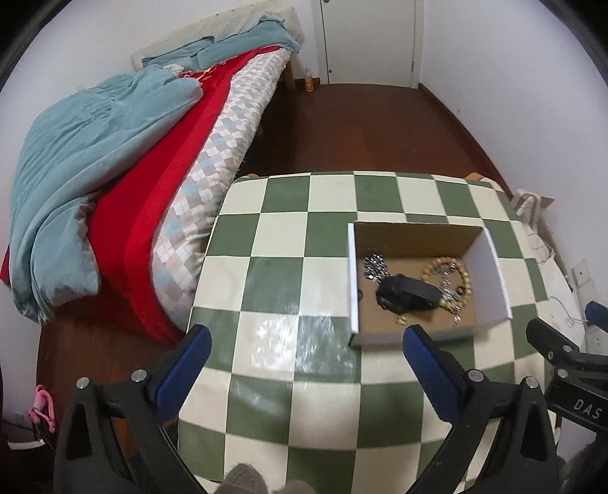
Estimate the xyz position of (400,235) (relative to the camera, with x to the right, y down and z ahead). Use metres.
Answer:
(0.112, -0.027, 0.260)

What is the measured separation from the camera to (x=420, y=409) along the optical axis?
20.1 cm

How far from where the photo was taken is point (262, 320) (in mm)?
279

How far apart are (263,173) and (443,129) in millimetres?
1283

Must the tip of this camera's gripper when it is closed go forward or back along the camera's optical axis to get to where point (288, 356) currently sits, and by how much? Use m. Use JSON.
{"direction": "forward", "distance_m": 0.123}

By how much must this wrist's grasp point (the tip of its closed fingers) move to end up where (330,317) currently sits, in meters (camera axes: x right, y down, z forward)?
(0.029, 0.037, 0.142)

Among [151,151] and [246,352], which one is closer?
[246,352]

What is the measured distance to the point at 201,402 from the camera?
22.8 cm

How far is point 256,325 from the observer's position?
0.28 m

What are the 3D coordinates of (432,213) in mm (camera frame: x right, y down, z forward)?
(205, -72, 333)

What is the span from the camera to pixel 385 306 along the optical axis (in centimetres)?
26.5

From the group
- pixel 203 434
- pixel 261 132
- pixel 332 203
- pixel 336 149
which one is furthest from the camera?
pixel 261 132

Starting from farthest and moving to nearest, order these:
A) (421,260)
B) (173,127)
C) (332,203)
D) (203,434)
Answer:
(173,127) → (332,203) → (421,260) → (203,434)

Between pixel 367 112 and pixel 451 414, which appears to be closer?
pixel 451 414

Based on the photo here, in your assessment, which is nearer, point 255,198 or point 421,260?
point 421,260

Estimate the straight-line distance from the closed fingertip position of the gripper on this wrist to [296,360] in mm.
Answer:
147

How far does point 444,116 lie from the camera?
1329mm

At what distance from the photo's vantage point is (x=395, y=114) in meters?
1.35

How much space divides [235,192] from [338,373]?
33.8 cm

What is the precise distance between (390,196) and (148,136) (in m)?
0.59

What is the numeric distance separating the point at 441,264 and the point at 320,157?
99.8cm

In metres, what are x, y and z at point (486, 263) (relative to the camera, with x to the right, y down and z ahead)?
(0.224, 0.007, 0.226)

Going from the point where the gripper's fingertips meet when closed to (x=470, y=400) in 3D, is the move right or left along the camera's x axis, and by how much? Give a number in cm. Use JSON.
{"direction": "right", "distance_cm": 5.5}

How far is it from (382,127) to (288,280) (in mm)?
1380

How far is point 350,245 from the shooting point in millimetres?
235

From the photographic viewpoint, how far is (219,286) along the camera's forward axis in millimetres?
308

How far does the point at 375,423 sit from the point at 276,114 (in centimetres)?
176.3
